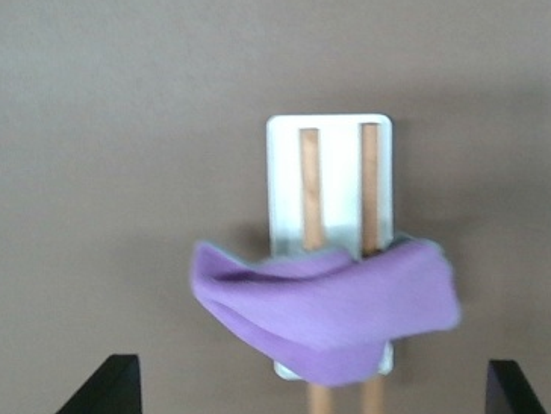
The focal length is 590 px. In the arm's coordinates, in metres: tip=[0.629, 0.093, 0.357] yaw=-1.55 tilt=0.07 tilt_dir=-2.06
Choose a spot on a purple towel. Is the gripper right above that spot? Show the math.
Purple towel: pixel (323, 311)
Spot straight below the gripper: (317, 222)
Gap right in the image ≈ 0.002 m
Gap up in the image ≈ -0.056 m
Image right, in the arm's axes = (cos(yaw), sin(yaw)) = (cos(-1.55), sin(-1.55)) = (0.021, -1.000)
Image up, in the arm's axes = (-sin(yaw), cos(yaw)) = (1.000, 0.021)
Move = gap right · image right + gap up · image up = 0.002 · (0.021, -1.000) + (-0.056) · (1.000, 0.021) = (-0.056, -0.003) m
New position = tip + move = (0.629, 0.093) + (-0.056, -0.003) = (0.573, 0.090) m
Length of the move = √((-0.056)² + (-0.003)²) = 0.056 m
Lined up (within 0.02 m)? 0.056 ≥ 0.02, so no
